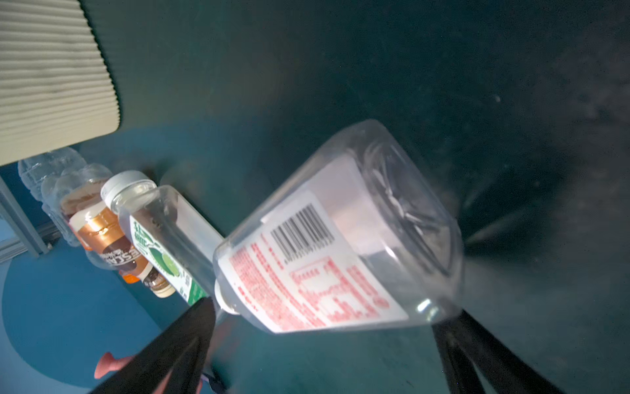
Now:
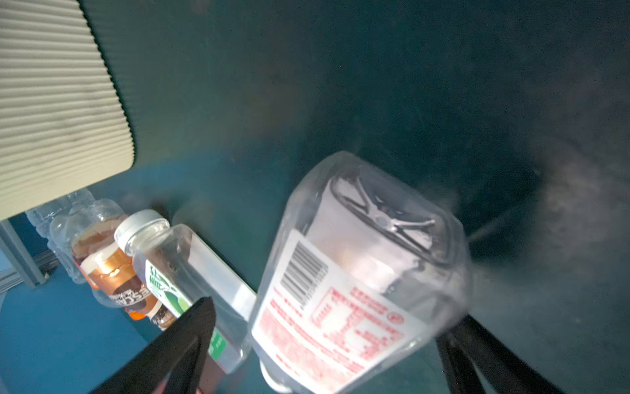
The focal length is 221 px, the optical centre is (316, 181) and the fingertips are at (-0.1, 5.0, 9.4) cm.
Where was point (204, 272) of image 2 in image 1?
[187, 228]
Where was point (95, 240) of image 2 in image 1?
[83, 199]
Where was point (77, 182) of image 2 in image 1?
[62, 137]
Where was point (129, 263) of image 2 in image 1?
[117, 222]
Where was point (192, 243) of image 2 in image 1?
[178, 204]
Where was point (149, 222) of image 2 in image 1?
[135, 182]
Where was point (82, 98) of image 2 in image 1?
[62, 49]
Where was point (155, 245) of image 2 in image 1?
[140, 203]
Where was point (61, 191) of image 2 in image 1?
[47, 145]
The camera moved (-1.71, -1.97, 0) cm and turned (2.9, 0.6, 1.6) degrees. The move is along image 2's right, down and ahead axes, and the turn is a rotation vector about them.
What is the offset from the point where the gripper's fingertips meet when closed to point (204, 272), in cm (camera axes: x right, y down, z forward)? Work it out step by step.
In image 1: (187, 228)
Lens distortion: small, but non-square pixels can throw off triangulation
Depth ≈ 19.0 cm
Right of the camera ≈ -9.6 cm
Down from the camera ≈ 7.3 cm
Offset = (right, down, depth) − fingertips = (-9.6, 7.3, 19.0) − (-0.1, 5.0, 9.4) = (-9.5, 2.3, 9.6) cm
Between the fingers? no
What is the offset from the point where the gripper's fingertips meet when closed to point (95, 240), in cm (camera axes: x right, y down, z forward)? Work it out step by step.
In image 1: (83, 199)
Lens distortion: small, but non-square pixels can throw off triangulation
Depth ≈ 21.5 cm
Right of the camera ≈ -21.5 cm
Down from the camera ≈ 5.4 cm
Offset = (right, down, depth) − fingertips = (-21.5, 5.4, 21.5) − (-0.1, 5.0, 9.4) = (-21.4, 0.4, 12.1) cm
Between the fingers? no
